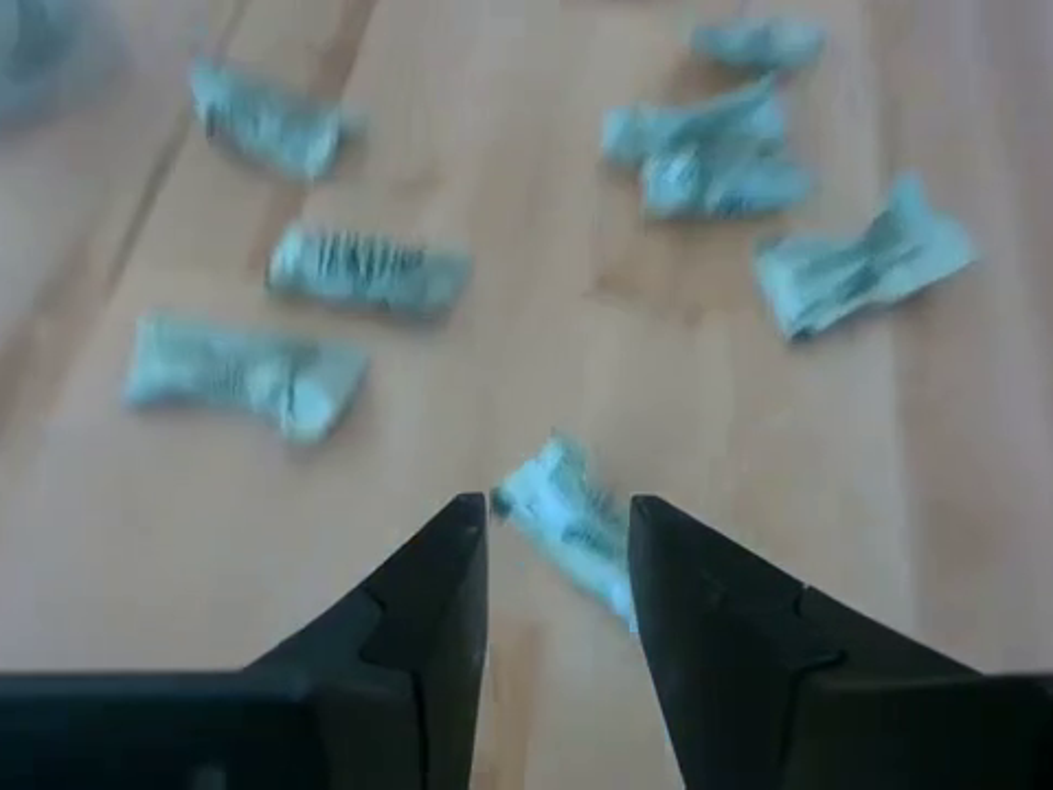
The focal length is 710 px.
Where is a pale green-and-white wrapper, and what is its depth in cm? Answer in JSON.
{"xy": [281, 376], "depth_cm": 17.9}
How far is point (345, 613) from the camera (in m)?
0.069
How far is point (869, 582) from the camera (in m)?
0.174
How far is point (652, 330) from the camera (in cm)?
20.0
